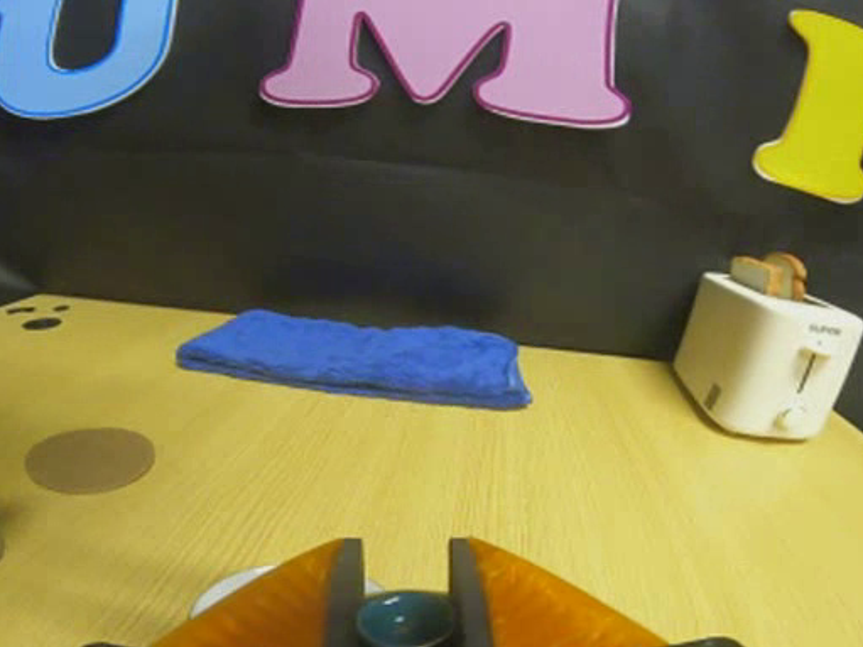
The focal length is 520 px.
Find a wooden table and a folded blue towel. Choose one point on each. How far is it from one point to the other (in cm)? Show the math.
Wooden table: at (669, 522), depth ≈ 29.7 cm
Folded blue towel: at (357, 358), depth ≈ 49.7 cm
Offset in the image plane ≈ 26.0 cm
Depth offset = 49.7 − 29.7 = 20.0 cm
Straight-line distance = √(offset in the image plane² + depth offset²) = √(26.0² + 20.0²) = 32.8 cm
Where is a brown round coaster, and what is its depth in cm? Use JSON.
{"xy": [90, 460], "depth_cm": 31.1}
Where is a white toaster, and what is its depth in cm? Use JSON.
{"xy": [767, 353], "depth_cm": 36.0}
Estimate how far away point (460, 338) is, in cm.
56.1
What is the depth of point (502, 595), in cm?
10.8
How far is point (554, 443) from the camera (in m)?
0.40
